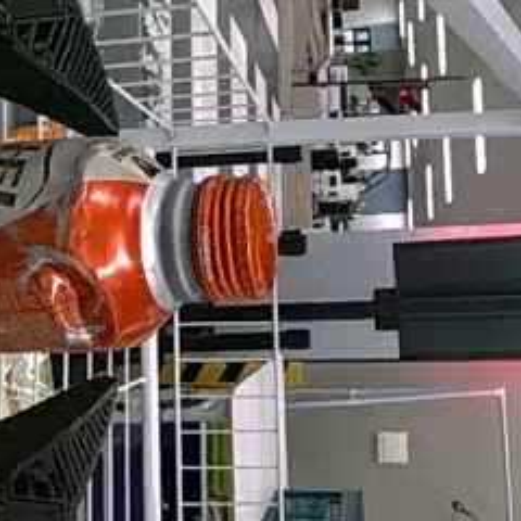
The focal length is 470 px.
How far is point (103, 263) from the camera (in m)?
0.12
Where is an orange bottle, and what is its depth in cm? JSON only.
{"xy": [72, 242], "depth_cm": 11.5}
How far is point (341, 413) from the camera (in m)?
1.93
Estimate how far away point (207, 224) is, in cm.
12.6
